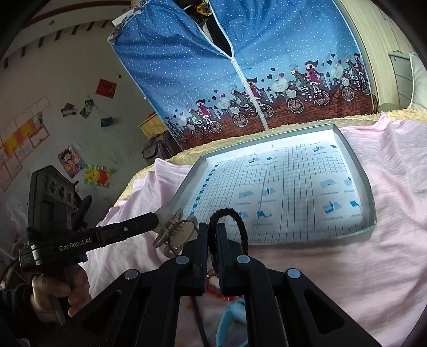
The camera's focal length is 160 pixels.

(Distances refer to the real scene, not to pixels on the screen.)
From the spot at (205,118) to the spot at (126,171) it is 1.570 meters.
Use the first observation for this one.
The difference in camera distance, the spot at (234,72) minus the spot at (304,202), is 0.547 meters.
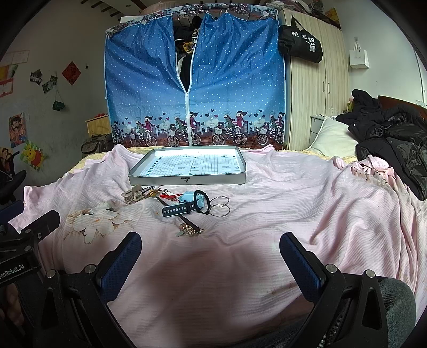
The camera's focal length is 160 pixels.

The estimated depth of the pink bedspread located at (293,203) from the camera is 0.337 meters.
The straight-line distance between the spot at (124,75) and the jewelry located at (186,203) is 1.388 meters.
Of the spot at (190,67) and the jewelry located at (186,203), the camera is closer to the jewelry located at (186,203).
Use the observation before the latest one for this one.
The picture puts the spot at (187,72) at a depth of 0.862 meters.
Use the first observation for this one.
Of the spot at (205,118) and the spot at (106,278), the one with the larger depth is the spot at (205,118).
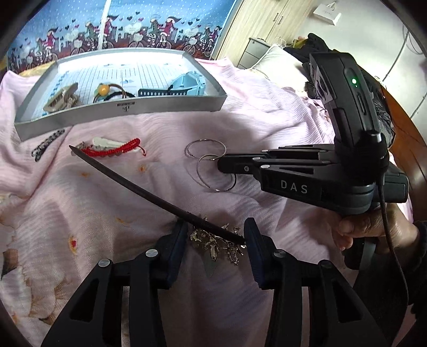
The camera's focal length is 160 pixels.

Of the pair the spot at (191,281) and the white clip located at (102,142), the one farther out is the white clip located at (102,142).
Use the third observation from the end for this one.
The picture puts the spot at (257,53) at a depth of 0.635 meters.
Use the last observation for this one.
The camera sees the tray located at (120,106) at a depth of 0.169 meters.
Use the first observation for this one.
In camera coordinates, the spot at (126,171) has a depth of 2.102 meters.
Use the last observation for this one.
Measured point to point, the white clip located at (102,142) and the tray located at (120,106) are 0.060 meters apart.
